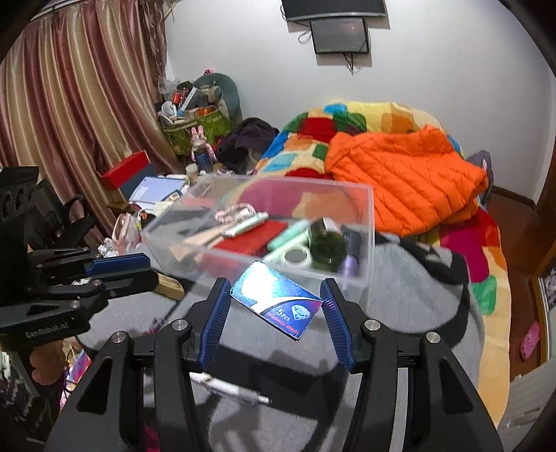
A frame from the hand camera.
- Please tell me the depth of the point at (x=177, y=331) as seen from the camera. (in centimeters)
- approx. 7 centimeters
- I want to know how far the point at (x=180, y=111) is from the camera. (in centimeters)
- approx. 159 centimeters
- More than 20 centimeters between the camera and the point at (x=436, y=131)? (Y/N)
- Y
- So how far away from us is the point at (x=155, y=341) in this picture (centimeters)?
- approx. 6 centimeters
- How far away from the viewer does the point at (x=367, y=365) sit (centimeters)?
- approx. 6 centimeters
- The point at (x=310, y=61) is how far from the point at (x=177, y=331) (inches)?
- approx. 71 inches
